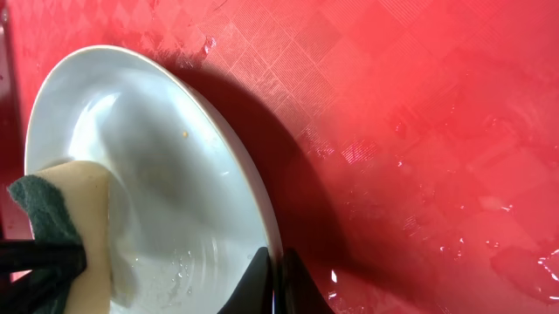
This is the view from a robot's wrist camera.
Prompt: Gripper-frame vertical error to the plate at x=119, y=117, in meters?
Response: Up 0.029 m.

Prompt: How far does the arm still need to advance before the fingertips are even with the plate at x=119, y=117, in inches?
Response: 2.6 in.

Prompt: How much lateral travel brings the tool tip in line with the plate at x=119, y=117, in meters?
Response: Left 0.081 m.

